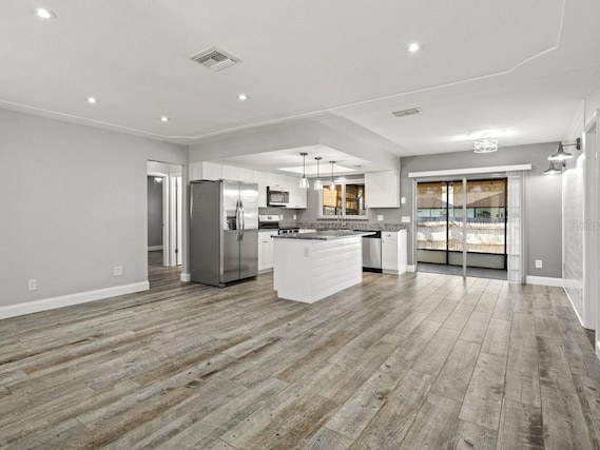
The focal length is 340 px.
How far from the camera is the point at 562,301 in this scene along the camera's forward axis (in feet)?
16.3

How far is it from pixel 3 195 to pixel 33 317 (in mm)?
1535

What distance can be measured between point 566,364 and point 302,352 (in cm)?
222

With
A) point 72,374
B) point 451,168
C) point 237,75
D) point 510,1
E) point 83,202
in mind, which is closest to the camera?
point 510,1

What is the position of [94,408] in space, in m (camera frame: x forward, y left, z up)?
(2.14, 1.34, -1.19)

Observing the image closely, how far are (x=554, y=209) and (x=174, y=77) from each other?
253 inches

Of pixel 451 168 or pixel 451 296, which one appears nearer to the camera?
pixel 451 296

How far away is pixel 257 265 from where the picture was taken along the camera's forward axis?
6515mm

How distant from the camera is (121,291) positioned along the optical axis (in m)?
5.15

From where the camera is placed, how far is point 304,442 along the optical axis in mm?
1846

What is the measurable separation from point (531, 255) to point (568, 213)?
52.1 inches

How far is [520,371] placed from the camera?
2764mm

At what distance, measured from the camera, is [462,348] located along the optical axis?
3.21m

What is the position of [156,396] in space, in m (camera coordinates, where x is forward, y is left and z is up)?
(2.28, 0.99, -1.18)

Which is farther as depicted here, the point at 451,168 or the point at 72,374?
the point at 451,168

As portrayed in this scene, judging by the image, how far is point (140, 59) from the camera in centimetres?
280

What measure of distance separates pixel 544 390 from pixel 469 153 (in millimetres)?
5341

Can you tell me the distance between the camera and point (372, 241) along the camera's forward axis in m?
7.33

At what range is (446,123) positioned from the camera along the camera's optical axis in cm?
490

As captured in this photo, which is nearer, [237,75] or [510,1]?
[510,1]

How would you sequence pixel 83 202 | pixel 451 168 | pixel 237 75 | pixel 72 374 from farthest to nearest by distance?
pixel 451 168, pixel 83 202, pixel 237 75, pixel 72 374

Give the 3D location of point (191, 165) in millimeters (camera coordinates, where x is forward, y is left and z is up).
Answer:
(6224, 2036, 1105)

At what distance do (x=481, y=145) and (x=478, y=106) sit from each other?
135 cm
